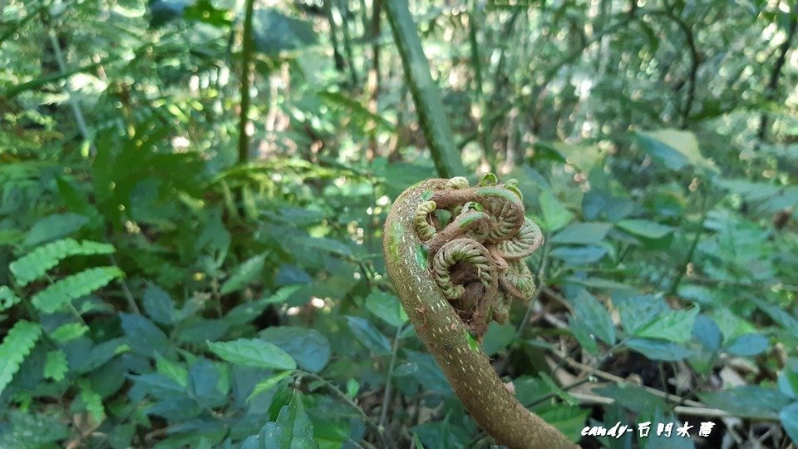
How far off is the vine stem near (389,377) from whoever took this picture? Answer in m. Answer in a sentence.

Looking through the camera, the vine stem near (389,377) is about 0.558 m away.

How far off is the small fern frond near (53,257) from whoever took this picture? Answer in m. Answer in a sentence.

Looking through the camera, the small fern frond near (53,257) is about 0.622 m away.

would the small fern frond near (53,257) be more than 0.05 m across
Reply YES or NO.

NO

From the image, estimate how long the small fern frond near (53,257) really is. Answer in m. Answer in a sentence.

Measured along its longest side, the small fern frond near (53,257) is about 0.090 m.

